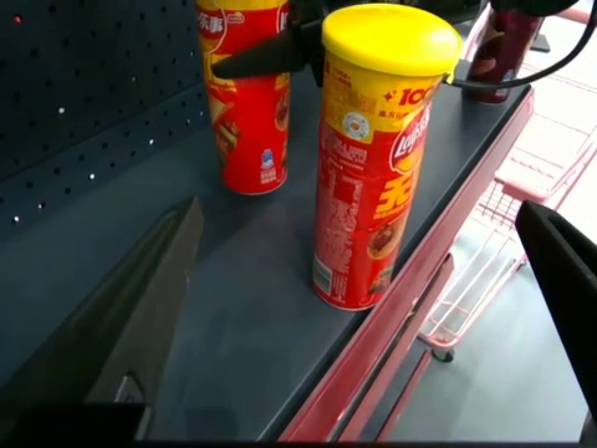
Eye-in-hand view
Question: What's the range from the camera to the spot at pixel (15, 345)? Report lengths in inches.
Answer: I'd estimate 12.4in.

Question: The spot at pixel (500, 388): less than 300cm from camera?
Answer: yep

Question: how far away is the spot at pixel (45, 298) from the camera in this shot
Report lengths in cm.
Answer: Close to 34.3cm.

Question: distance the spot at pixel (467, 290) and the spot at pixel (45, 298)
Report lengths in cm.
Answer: About 131.3cm.

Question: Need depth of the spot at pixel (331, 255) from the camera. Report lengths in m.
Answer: 0.301m.

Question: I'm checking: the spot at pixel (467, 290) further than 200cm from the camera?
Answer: nope

